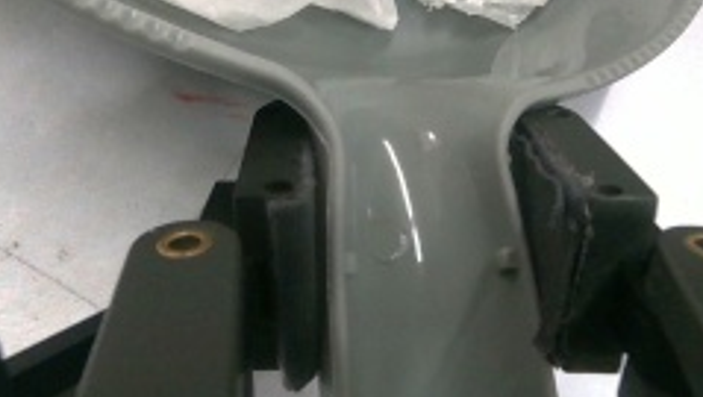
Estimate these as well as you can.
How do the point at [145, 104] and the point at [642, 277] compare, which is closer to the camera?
point at [642, 277]
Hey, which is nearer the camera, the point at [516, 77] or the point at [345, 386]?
point at [345, 386]
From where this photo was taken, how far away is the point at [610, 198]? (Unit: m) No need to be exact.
0.07
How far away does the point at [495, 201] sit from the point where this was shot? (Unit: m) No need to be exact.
0.09
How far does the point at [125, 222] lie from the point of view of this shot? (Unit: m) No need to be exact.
0.11
